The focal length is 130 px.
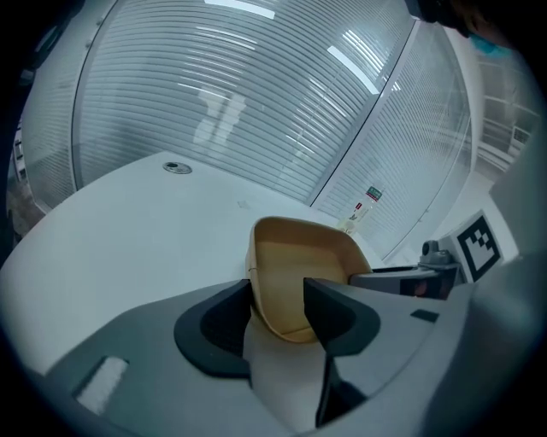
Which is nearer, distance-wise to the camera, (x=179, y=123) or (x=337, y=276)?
(x=337, y=276)

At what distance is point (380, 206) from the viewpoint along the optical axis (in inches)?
22.47

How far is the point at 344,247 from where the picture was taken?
6.01 inches

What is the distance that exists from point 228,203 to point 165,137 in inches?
12.41

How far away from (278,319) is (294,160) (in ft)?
1.373

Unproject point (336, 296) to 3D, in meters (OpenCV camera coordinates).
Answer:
(0.034, 0.043, 0.060)

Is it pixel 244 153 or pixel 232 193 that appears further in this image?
pixel 244 153

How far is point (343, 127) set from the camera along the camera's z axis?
0.357 metres

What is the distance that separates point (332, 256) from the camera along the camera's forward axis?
15.3 centimetres

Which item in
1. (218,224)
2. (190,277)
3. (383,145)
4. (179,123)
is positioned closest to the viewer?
(190,277)

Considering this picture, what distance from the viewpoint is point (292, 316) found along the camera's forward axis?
0.106 meters

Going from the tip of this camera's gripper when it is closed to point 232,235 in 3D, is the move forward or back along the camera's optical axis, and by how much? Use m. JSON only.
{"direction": "forward", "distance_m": 0.072}

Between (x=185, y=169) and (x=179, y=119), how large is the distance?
0.177m

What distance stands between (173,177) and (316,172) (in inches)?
16.93

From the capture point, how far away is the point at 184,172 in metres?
0.238

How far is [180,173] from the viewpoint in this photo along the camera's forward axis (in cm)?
23.0

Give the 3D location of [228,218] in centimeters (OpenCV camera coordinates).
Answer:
(-7.5, 0.1, 20.5)

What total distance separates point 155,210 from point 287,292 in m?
0.194

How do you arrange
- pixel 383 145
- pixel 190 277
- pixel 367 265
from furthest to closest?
pixel 383 145 > pixel 367 265 > pixel 190 277

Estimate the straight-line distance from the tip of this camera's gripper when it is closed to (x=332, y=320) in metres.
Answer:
0.057

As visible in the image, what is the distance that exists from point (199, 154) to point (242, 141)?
0.437 feet

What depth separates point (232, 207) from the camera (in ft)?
0.773

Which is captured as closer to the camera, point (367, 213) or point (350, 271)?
point (350, 271)

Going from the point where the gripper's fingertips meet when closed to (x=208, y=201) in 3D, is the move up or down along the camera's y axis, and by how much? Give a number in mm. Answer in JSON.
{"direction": "up", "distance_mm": 84}

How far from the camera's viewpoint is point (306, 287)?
90 millimetres

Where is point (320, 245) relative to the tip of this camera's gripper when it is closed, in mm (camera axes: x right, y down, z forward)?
(49, -20, 42)

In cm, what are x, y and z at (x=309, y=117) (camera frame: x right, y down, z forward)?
(10.8, -30.9, 32.8)
